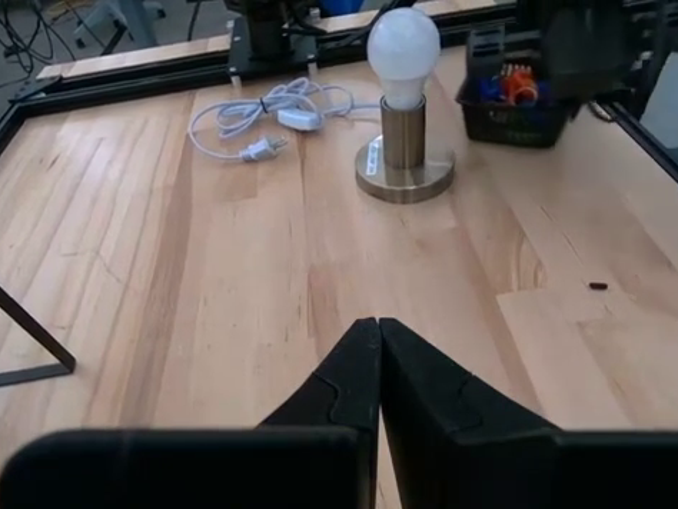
[request] Does the white bulb at column 405, row 42 fall outside a 20 centimeters radius around the gripper's fingertips? (Y/N)
[reply] Y.
[request] Down or up in the picture: which way must the white bulb at column 405, row 42 go to end up at the black basket at column 502, row 123?
[reply] Down.
[request] If only the gripper can move, must it move right to line up with the black basket at column 502, row 123? (Y/N)
[reply] Y.
